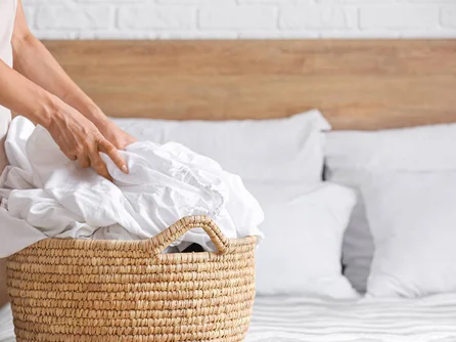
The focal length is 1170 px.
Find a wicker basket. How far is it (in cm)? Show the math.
Position in the image: (132, 302)
Endpoints: (13, 308), (253, 294)
Size in pixels = sqrt((253 - 13)^2 + (308 - 294)^2) = 240 px
True size ≈ 42.0 cm
Distance = focal length * true size / size in pixels = 1170 * 42.0 / 240 = 204.8 cm
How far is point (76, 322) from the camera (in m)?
2.039
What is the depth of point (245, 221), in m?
2.209
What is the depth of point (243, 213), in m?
2.205
